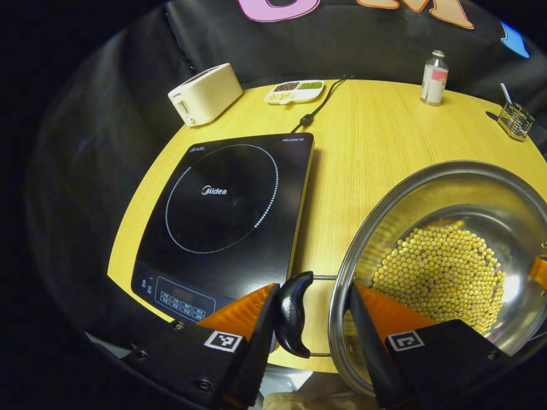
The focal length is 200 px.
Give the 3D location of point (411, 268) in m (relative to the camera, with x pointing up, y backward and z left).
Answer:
(-0.072, -0.146, -0.128)

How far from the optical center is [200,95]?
439mm

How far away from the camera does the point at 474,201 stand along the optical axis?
0.399 feet

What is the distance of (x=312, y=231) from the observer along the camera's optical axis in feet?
0.832

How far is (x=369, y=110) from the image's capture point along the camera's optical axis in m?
0.364

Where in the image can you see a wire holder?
(515, 119)

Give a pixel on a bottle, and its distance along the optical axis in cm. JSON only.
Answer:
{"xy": [433, 77], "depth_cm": 25.0}

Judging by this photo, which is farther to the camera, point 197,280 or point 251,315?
point 197,280

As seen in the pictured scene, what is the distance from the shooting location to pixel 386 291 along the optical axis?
14.6 cm

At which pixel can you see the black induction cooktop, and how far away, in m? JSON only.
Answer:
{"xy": [224, 207], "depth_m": 0.264}

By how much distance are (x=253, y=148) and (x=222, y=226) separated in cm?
15.1

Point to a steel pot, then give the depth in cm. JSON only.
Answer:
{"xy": [477, 195], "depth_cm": 11.6}

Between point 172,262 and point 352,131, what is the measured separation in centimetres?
39.8

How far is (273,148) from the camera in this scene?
0.970 ft

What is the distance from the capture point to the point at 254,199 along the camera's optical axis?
0.833 feet

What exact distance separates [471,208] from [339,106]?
393 millimetres

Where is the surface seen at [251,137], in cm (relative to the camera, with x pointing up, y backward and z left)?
(13.2, -32.8, 4.2)

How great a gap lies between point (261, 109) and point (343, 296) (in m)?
0.531

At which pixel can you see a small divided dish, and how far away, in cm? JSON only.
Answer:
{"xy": [295, 92], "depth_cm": 46.8}

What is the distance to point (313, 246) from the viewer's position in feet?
0.794

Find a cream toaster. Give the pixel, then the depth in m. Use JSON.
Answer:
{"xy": [205, 93], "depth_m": 0.448}

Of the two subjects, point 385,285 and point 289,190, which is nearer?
point 385,285

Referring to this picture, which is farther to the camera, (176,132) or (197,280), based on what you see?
(176,132)
